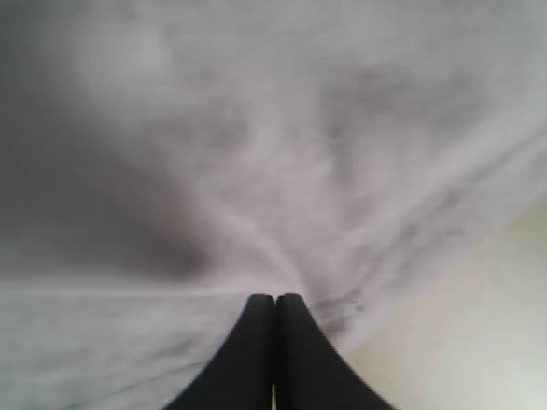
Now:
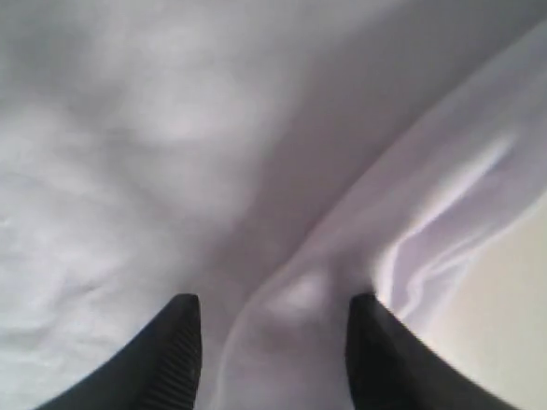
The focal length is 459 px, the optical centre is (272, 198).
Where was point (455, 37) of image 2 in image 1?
out of view
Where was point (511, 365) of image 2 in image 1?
[505, 145]
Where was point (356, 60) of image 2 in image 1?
out of view
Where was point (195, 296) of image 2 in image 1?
on the gripper
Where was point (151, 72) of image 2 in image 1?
out of view
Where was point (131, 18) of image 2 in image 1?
out of view
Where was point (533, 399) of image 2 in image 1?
out of view
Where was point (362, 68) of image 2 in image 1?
out of view
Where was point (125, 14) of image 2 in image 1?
out of view
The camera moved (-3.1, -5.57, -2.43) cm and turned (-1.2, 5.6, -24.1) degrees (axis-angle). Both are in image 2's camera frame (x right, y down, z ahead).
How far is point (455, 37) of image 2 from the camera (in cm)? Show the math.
Match in image 1: out of view, so can't triangulate
Depth ≈ 12.3 cm
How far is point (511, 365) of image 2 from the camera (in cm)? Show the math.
Match in image 1: (505, 145)
Lens distortion: small
Without the rotation = (505, 145) rotated by (1.2, -5.6, 24.1) degrees = (455, 225)
Shift in y = 225 - 365 = -140 px
Pixels from centre = 225 - 198 = 27 px
Depth = (focal length · move down - pixels from centre · move ahead) / shift = (459 · (-5.57) - 27 · (-2.43)) / (-140) = (-2556.63 - (-65.61)) / (-140) = -2491.02 / (-140) = 17.8 cm
